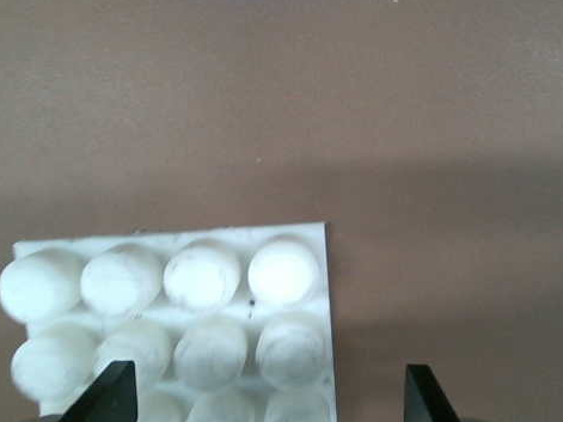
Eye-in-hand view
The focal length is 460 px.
In this image, the depth of point (95, 7) is roughly 18.3 centimeters.
The distance from the camera to point (368, 289) is 19.3 centimeters.
The z-distance from the camera to point (89, 193) is 19.5 centimeters.
Measured in 3D, the distance from point (190, 249) to point (368, 289) is 7.5 centimeters.
From the lens, point (326, 183) is about 18.7 centimeters away.
The estimated depth of point (190, 249) from the camera is 17.6 centimeters.
